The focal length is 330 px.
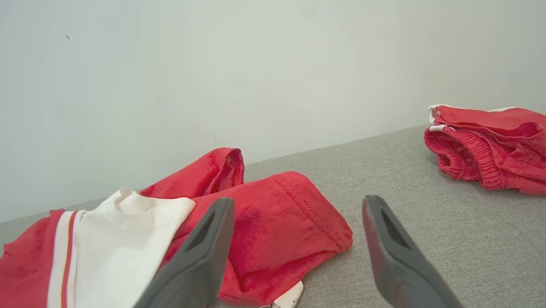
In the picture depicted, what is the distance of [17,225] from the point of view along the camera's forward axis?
0.505 meters

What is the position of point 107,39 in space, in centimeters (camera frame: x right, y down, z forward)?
(-29.2, -20.1, 63.3)

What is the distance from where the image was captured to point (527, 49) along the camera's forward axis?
1.910ft

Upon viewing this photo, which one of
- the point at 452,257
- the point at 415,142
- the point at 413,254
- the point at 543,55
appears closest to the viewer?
the point at 413,254

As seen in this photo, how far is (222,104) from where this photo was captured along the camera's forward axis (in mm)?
657

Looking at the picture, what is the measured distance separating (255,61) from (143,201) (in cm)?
42.5

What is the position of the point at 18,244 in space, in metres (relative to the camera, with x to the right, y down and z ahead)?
(-0.205, 0.073, 0.269)

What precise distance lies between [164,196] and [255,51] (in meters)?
0.380

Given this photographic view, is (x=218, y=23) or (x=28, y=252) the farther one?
(x=218, y=23)

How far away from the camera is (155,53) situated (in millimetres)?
635

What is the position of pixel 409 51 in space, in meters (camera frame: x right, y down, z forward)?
(0.255, -0.192, 0.601)

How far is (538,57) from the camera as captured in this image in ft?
1.919

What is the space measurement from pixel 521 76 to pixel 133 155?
2.624ft

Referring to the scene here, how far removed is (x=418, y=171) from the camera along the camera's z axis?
34.2 cm

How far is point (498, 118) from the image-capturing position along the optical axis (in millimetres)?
314

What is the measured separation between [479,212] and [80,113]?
70.8cm

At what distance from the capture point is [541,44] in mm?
578

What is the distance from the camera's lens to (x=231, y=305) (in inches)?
9.20

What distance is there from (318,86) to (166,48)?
11.19 inches

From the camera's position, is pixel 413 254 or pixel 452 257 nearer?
pixel 413 254

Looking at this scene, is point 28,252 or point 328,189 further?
point 328,189

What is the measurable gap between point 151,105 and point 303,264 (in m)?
0.536

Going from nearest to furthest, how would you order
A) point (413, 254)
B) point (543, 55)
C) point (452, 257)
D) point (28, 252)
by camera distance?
point (413, 254) < point (452, 257) < point (28, 252) < point (543, 55)
